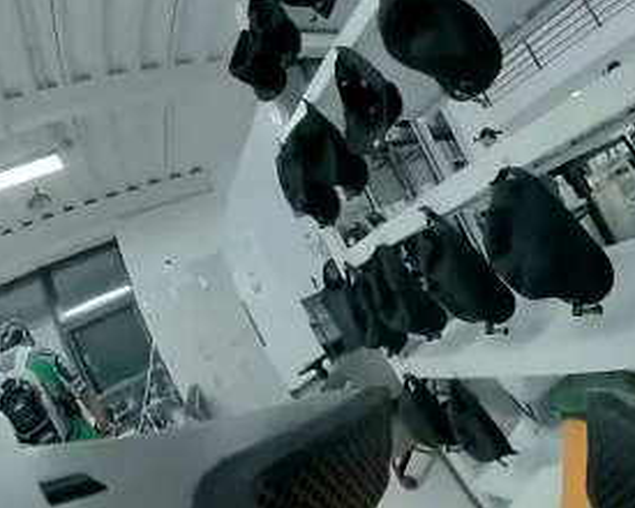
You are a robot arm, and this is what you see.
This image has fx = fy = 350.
* **point 580,365 vs point 273,208 farther:** Point 273,208.
* **point 527,236 observed depth:** 41.3 centimetres.
* **point 292,271 depth from viewpoint:** 417.7 centimetres.
* **closest to lens, point 603,476 or point 396,322:** Point 603,476.
